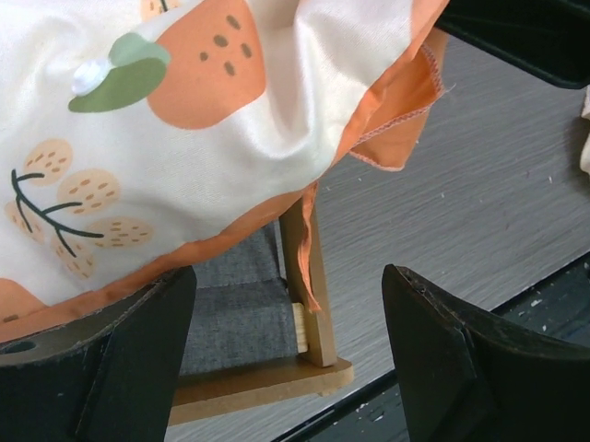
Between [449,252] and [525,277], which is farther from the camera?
[525,277]

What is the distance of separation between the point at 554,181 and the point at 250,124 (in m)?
0.49

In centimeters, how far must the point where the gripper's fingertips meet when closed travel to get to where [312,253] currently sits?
10.2

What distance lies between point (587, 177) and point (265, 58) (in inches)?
20.89

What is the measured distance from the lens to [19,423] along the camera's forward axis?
57mm

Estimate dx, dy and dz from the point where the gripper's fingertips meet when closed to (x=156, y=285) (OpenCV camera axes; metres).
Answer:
(-0.040, 0.000, -0.031)

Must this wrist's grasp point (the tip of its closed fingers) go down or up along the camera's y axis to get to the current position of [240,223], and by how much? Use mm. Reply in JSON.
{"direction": "up", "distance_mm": 18}

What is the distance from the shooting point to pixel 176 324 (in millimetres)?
124

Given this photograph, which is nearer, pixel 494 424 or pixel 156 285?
pixel 494 424

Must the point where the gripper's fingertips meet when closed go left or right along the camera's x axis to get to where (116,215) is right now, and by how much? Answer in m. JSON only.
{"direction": "left", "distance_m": 0.046}

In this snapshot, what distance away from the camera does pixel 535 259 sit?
43.5 centimetres

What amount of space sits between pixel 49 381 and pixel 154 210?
5.0 cm

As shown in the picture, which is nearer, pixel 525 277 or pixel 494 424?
pixel 494 424

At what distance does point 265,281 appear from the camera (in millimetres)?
260

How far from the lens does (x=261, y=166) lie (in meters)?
0.09

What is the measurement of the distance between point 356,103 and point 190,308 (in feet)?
0.30

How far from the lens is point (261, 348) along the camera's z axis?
245mm

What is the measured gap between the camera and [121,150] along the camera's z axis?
98 millimetres

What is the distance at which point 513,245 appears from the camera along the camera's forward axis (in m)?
0.43

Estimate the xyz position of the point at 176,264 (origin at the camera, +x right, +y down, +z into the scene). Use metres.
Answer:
(-0.036, 0.013, 0.120)

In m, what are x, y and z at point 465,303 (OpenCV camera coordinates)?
(0.043, 0.021, 0.101)

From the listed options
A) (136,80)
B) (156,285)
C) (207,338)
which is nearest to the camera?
(136,80)

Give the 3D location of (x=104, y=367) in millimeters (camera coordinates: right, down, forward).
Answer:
(-37, 29, 78)

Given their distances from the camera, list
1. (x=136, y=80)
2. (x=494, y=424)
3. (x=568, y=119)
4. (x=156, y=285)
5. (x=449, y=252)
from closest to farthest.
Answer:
(x=494, y=424), (x=136, y=80), (x=156, y=285), (x=449, y=252), (x=568, y=119)

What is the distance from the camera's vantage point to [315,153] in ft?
0.32

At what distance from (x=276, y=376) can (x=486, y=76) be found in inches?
15.98

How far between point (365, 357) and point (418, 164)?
196 mm
